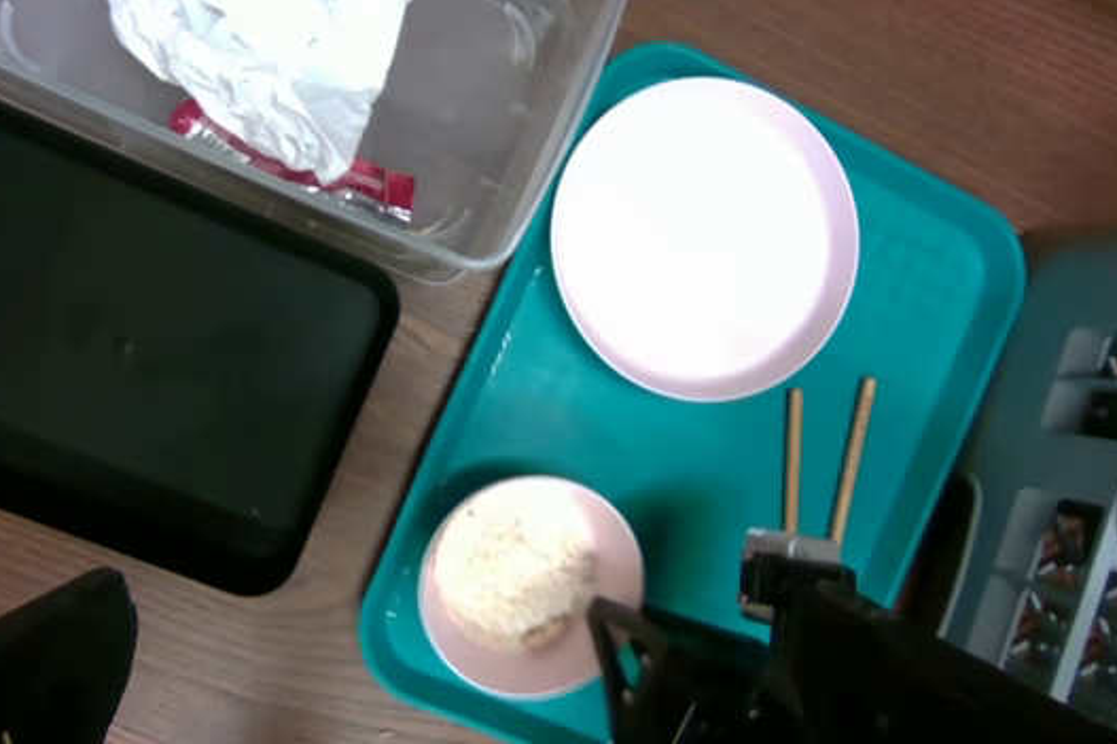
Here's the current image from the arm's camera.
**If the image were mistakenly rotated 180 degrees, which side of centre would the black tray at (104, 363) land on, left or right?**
Right.

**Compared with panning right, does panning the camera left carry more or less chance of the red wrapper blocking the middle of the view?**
More.

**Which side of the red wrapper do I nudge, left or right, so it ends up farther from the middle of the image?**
Right.

